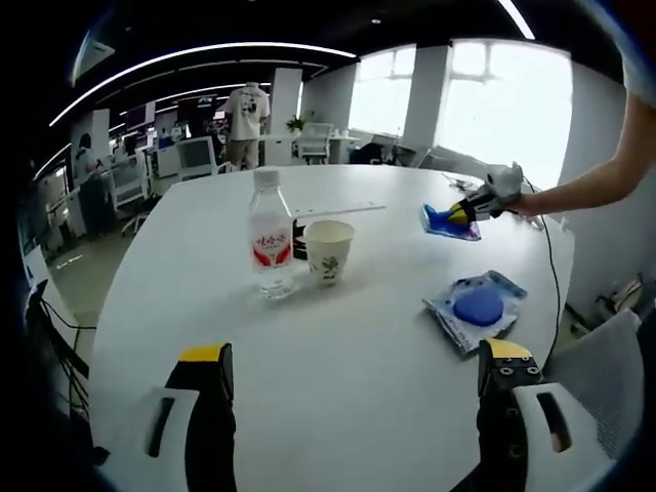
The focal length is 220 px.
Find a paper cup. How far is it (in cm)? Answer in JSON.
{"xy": [331, 251], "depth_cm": 29.0}
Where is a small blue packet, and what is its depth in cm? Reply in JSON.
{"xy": [436, 222], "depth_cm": 40.4}
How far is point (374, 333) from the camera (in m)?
0.262
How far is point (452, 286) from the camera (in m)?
0.348
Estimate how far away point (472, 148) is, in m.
2.112
